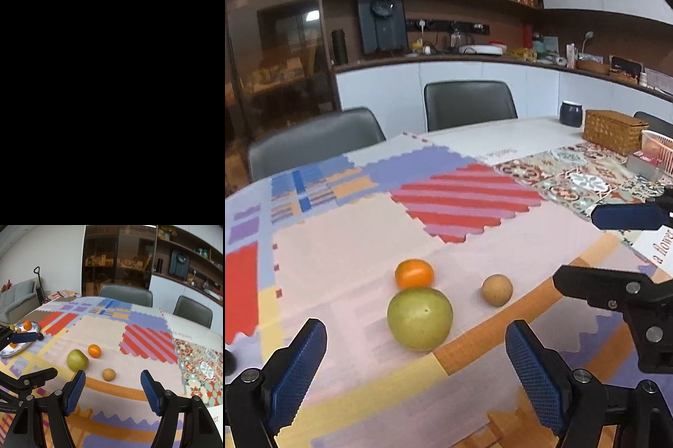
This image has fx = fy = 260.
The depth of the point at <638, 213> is 14.1 cm.
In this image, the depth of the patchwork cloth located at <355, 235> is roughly 31.4 cm.
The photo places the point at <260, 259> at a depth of 27.9 cm.
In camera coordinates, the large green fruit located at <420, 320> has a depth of 16.5 cm.
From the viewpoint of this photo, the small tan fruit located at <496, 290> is 21.2 cm away.
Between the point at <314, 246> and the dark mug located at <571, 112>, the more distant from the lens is the dark mug located at <571, 112>.
